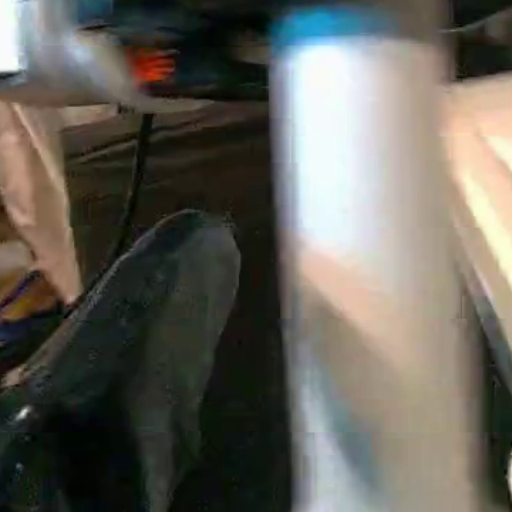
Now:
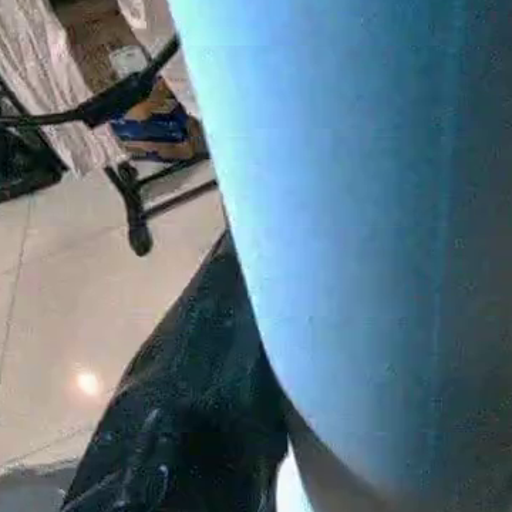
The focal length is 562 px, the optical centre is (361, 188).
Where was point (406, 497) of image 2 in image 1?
out of view
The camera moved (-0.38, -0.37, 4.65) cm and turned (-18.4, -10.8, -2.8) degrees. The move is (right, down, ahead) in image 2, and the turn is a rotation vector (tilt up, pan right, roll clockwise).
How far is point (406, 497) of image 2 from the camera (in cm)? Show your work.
Same point in image 1: out of view, so can't triangulate
Depth ≈ 7.4 cm
